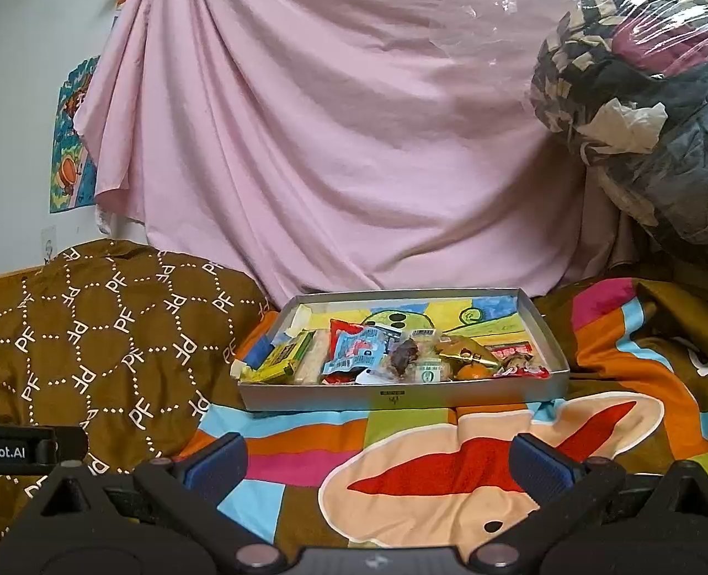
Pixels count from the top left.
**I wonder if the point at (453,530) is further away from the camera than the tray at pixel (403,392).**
No

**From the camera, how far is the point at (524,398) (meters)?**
0.373 meters

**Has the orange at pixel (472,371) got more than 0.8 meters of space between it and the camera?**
No

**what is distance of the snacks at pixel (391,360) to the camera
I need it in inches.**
16.8 inches

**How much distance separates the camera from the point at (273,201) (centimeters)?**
64.6 centimeters

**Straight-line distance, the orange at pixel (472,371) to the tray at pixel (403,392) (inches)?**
2.9 inches

